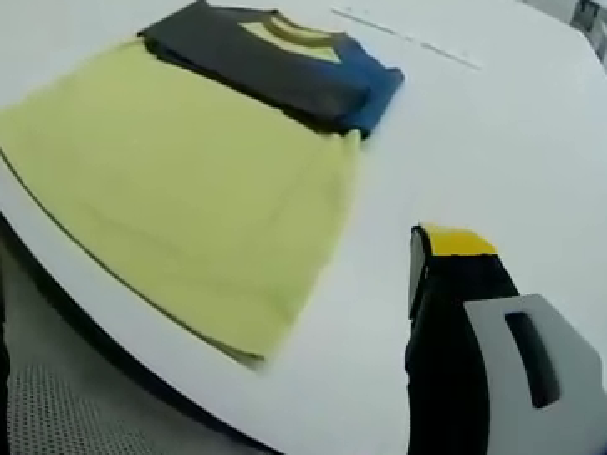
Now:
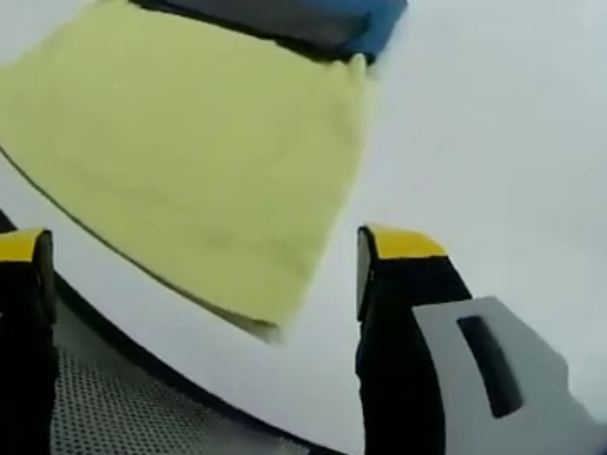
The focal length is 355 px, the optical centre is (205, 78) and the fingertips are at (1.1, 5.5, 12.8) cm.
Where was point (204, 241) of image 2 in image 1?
[206, 285]
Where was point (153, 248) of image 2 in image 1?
[161, 287]
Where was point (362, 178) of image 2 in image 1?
[346, 241]
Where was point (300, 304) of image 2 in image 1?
[285, 342]
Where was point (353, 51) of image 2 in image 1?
[350, 125]
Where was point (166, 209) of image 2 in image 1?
[174, 255]
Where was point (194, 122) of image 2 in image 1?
[203, 180]
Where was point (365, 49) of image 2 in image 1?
[361, 123]
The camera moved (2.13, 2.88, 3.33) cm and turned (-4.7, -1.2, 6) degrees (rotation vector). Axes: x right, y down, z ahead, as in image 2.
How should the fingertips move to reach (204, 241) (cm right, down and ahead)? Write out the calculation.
Match in image 1: (206, 285)
Lens distortion: too large to triangulate
Depth by eye ≈ 19.8 cm
Right of the camera ≈ -0.1 cm
Down from the camera ≈ 9.9 cm
Offset = (right, down, depth) - fingertips = (-0.1, 9.9, 19.8) - (1.1, 5.5, 12.8) = (-1.2, 4.4, 7.0) cm
If I closed now, would that point be between the fingertips? no
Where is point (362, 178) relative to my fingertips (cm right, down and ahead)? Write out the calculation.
Match in image 1: (346, 241)
Lens distortion: too large to triangulate
Depth by eye ≈ 21.8 cm
Right of the camera ≈ 10.6 cm
Down from the camera ≈ 6.8 cm
Offset = (right, down, depth) - fingertips = (10.6, 6.8, 21.8) - (1.1, 5.5, 12.8) = (9.5, 1.3, 9.0) cm
If I closed now, would that point be between the fingertips? no
